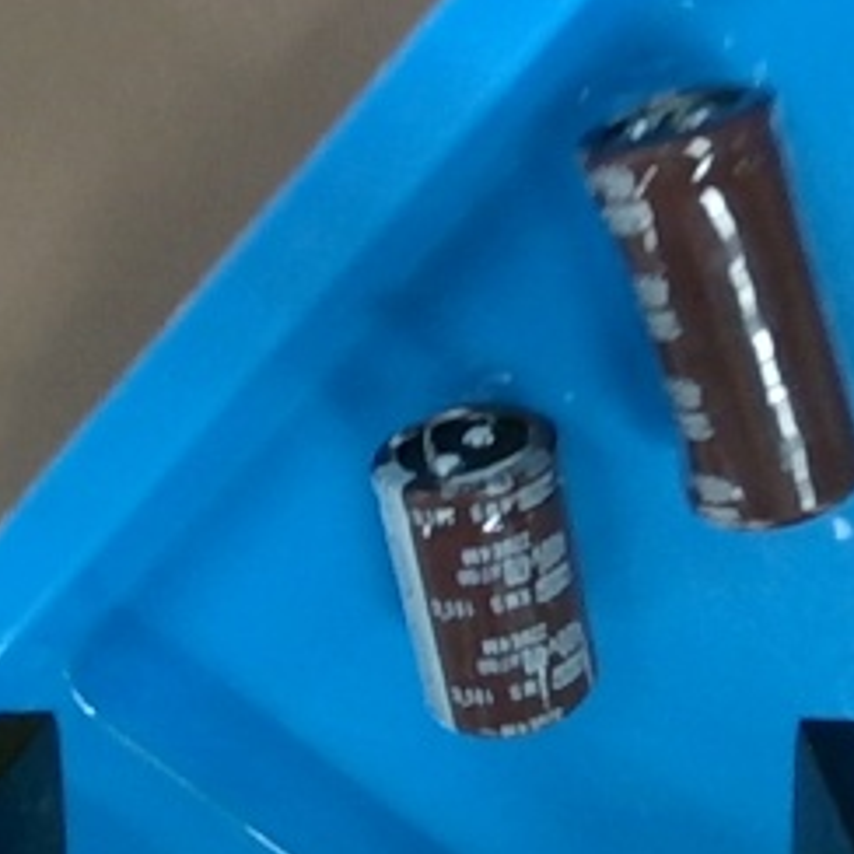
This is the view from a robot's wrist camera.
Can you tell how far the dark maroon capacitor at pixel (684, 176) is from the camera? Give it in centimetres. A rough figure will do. 18
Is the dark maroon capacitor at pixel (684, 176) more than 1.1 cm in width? yes
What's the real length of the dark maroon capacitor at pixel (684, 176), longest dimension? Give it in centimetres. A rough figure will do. 6
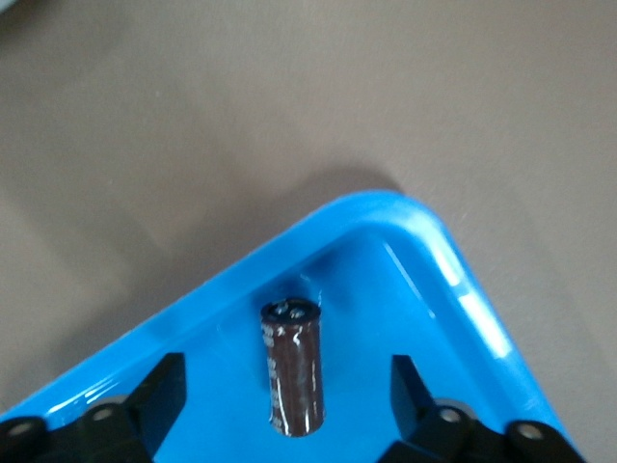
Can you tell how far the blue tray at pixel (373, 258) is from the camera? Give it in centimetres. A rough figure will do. 18
